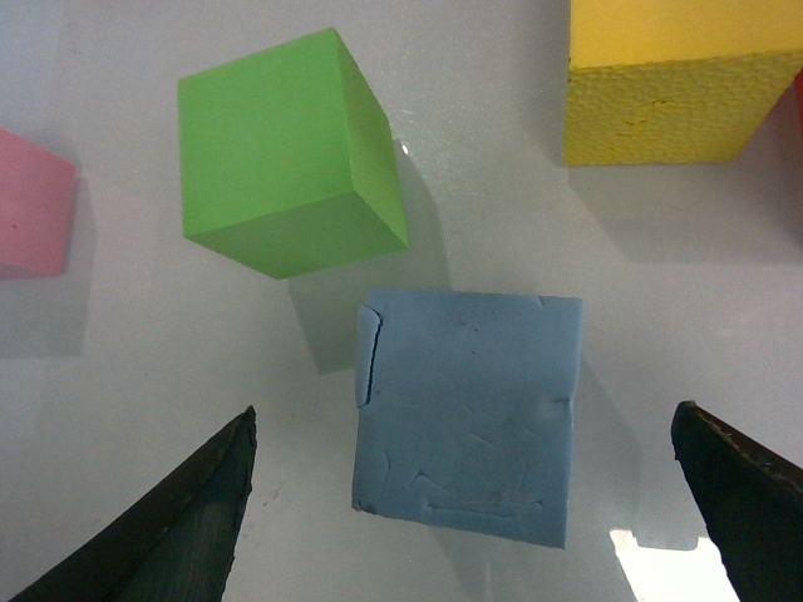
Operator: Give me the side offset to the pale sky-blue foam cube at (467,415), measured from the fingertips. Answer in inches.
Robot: right by 0.3 inches
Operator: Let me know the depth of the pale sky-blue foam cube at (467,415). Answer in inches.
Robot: 4.9 inches
